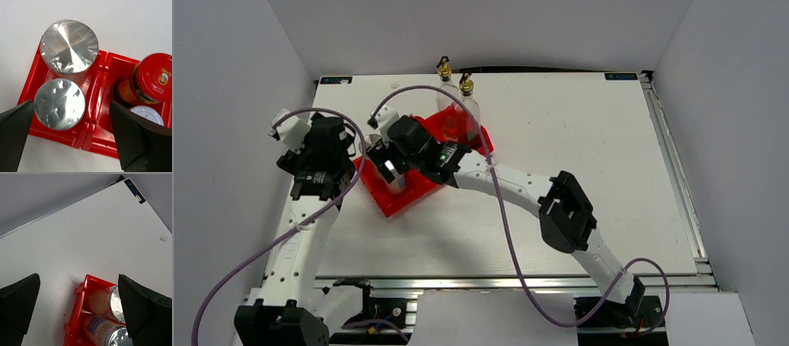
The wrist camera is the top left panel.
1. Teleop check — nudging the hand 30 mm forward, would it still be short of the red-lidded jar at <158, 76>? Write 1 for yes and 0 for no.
1
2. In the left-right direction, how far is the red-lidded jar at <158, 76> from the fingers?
109 mm right to line up with the red-lidded jar at <158, 76>.
